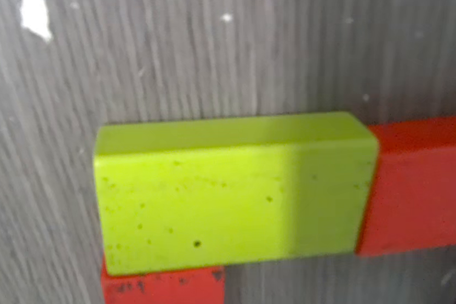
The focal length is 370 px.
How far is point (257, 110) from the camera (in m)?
0.086
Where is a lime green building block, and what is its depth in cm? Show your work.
Location: (232, 189)
Edge pixels: (98, 201), (370, 183)
Apparent size = √((370 - 98)² + (201 - 183)²) = 273 px
True size ≈ 5.8 cm
Depth = focal length · true size / apparent size = 370 · 5.8 / 273 = 7.9 cm
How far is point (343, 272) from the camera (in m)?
0.110
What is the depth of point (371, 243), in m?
0.088
